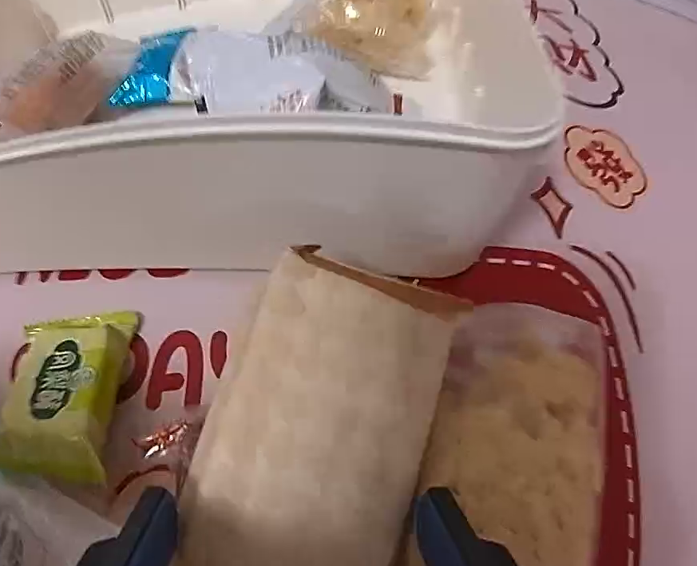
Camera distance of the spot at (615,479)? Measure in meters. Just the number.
0.153

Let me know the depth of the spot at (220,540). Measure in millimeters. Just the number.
104

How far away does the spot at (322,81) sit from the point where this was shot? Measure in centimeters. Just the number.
16.0

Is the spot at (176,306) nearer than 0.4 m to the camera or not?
Yes

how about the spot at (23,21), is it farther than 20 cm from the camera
Yes

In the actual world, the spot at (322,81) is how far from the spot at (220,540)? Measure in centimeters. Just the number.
14.6

